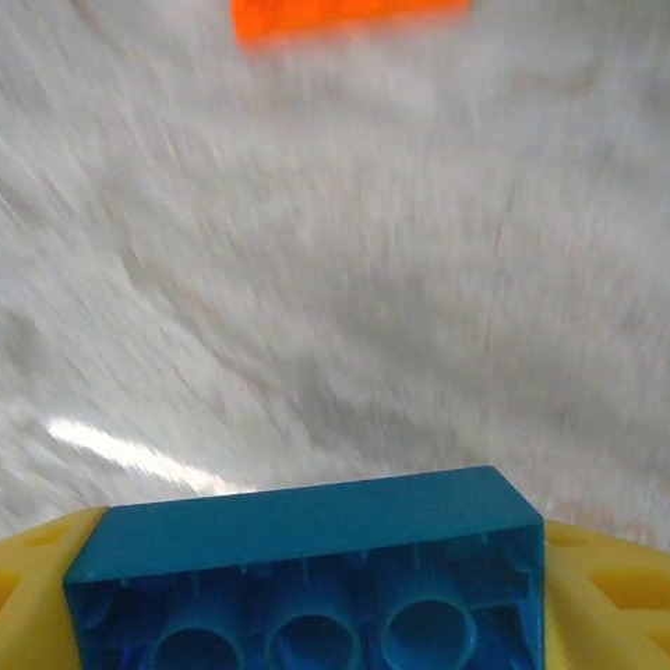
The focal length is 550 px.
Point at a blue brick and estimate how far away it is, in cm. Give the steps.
Pixel: (397, 572)
Edge pixels: (70, 568), (543, 568)
Apparent size = 543 − 70 = 473 px
Actual size ≈ 6.1 cm
Depth = focal length × actual size / apparent size = 550 × 6.1 / 473 = 7.1 cm
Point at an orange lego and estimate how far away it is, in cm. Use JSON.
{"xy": [261, 20], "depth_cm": 14.5}
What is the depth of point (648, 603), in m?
0.066
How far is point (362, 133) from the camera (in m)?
0.152
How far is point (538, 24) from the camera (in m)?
0.145
